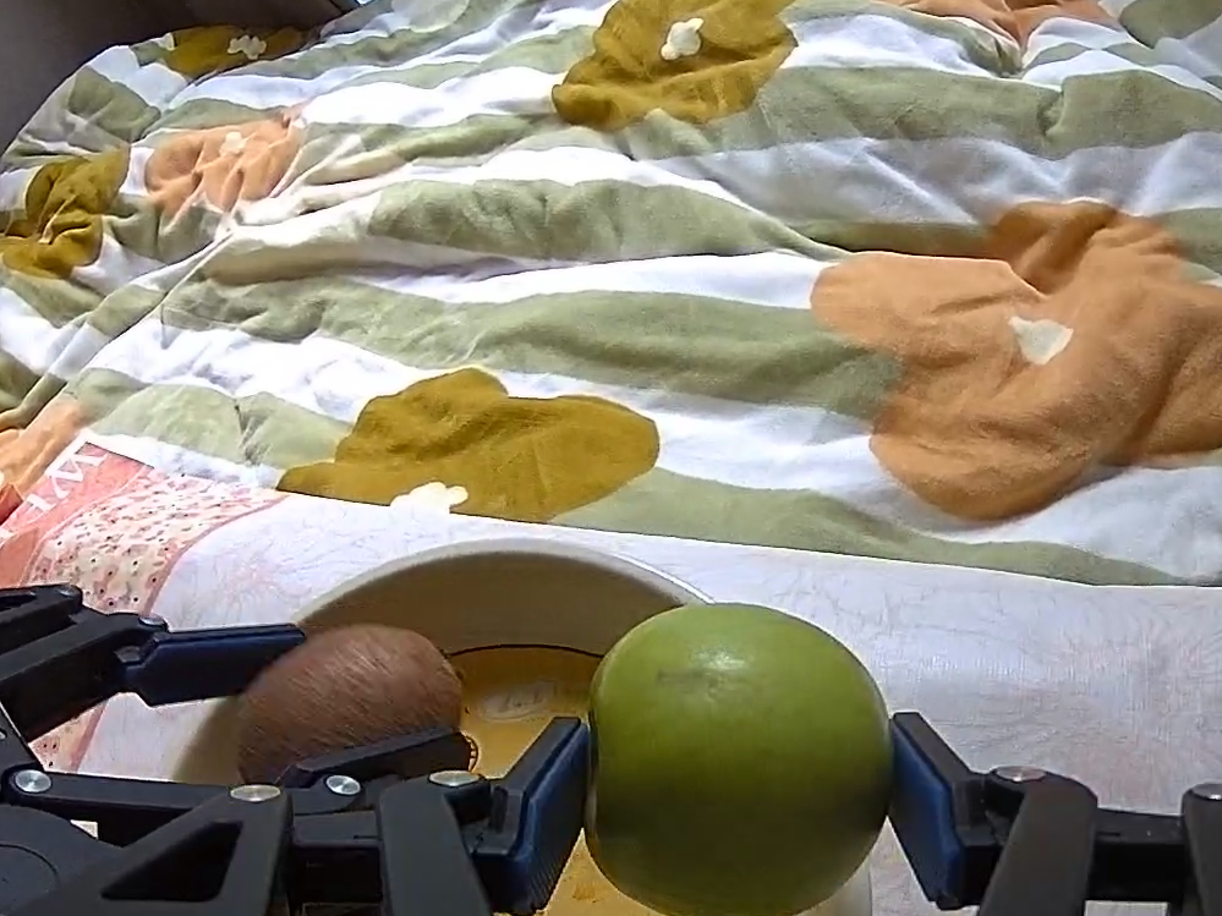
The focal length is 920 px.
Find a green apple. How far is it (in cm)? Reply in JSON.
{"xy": [739, 729], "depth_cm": 11.7}
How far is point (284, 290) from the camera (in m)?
0.776
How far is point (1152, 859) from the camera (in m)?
0.086
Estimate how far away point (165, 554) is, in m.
0.332
